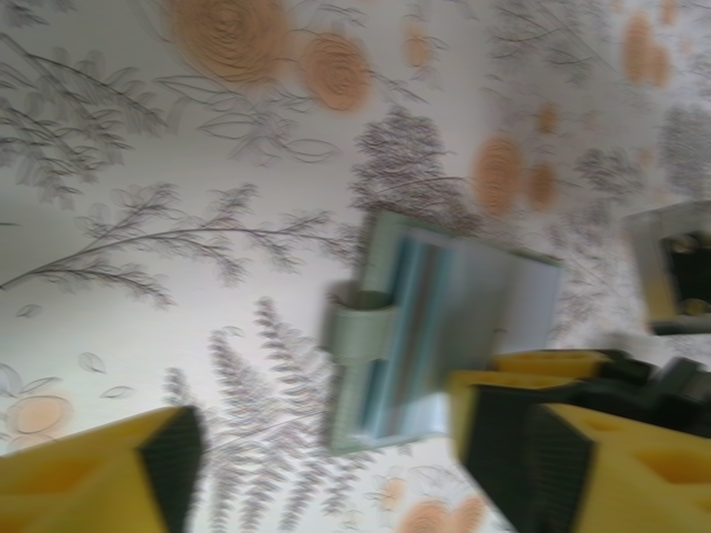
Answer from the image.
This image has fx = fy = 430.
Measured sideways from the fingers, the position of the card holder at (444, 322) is 3.8cm right.
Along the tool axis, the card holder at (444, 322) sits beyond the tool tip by 10.2cm.
